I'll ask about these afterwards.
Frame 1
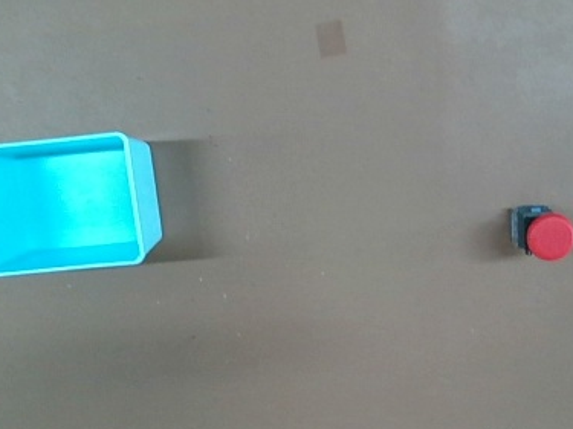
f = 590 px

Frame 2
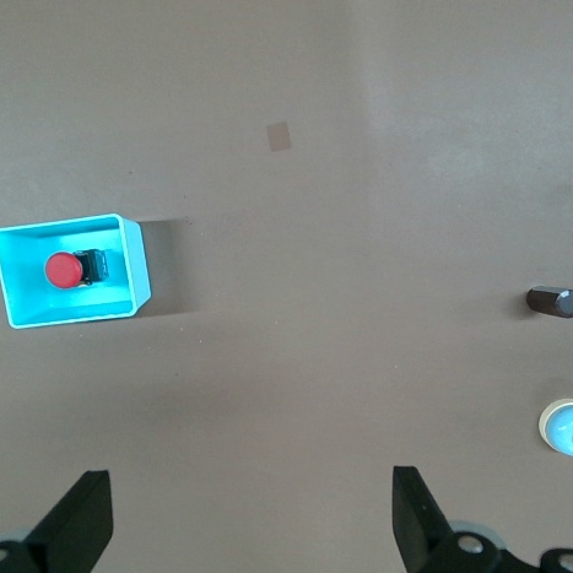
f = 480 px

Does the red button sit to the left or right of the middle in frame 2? left
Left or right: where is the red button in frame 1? right
